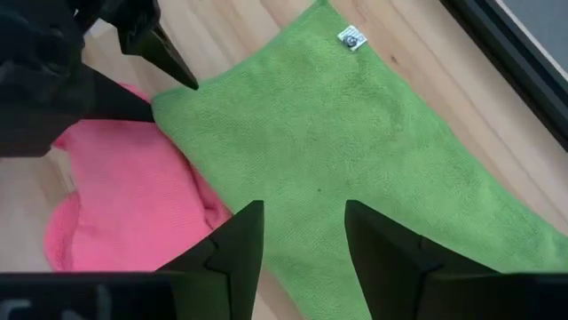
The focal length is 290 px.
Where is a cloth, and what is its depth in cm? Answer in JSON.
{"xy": [143, 209], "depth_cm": 23.0}
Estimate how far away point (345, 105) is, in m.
0.252
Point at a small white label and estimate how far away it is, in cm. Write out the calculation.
Location: (351, 36)
Edges: (344, 30), (360, 46)
Span in the image = √((360 − 344)² + (46 − 30)²) = 23 px
True span ≈ 2.1 cm
Distance = focal length × true span ÷ span in the image = 290 × 2.1 ÷ 23 = 26.5 cm
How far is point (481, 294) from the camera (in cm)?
4.5
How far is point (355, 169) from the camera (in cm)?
24.3
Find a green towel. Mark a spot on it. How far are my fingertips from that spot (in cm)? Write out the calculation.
Where the fingertips would meet: at (308, 210), depth ≈ 10.9 cm
Green towel: at (306, 132), depth ≈ 25.3 cm
Ahead = object depth − fingertip depth = 25.3 − 10.9 = 14.4 cm
Right of the fingertips ≈ 1.2 cm
Down from the fingertips ≈ -4.3 cm
Total distance = √(ahead² + right² + down²) = √(14.4² + 1.2² + (-4.3)²) = 15.1 cm
